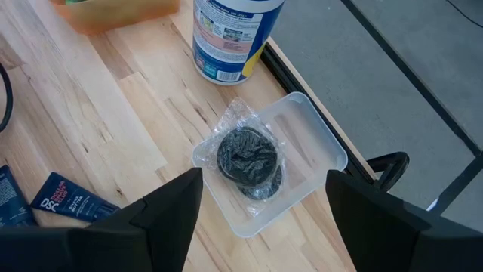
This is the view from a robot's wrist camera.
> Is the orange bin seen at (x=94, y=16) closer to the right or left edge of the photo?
Left
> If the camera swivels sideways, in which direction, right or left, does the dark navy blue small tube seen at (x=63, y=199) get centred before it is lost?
Left
